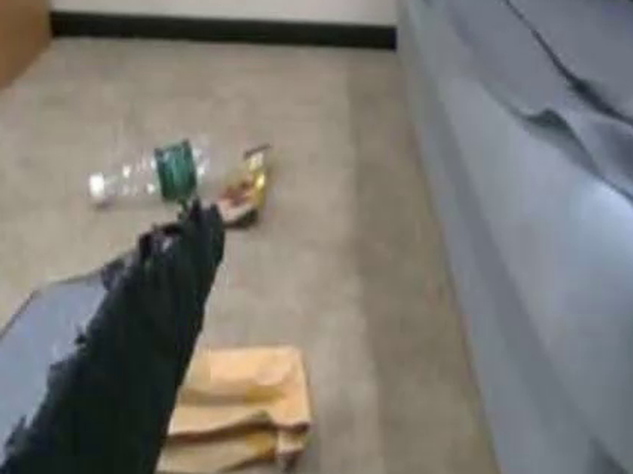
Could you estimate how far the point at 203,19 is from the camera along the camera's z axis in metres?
1.852

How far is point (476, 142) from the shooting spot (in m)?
0.685

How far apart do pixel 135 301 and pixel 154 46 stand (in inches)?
70.66

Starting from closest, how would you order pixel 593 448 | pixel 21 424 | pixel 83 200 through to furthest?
pixel 21 424, pixel 593 448, pixel 83 200

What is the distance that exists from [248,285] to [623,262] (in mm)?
663

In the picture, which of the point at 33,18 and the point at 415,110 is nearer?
the point at 415,110

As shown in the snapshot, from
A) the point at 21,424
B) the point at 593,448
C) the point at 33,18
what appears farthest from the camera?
the point at 33,18

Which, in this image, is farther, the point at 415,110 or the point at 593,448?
the point at 415,110

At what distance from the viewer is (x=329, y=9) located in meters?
1.841

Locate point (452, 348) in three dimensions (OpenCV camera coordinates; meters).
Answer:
(0.171, 0.105, 0.890)

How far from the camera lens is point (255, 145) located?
1.363 m

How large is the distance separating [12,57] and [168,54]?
31.8 centimetres

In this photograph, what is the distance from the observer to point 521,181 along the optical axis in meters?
0.538

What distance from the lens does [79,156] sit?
1317mm

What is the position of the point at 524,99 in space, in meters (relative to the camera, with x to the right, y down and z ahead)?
(0.171, -0.085, 0.577)

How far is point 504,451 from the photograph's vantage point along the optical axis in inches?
27.37

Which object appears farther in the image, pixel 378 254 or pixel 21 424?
pixel 378 254

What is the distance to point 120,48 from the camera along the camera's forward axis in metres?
1.793

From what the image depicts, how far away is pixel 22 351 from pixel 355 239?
3.351 ft

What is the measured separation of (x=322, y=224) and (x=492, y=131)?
21.11 inches

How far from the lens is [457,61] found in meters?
0.785

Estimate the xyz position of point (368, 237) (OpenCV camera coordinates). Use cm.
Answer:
(8.2, 0.1, 110.3)

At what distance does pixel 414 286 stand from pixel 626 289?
2.005 feet
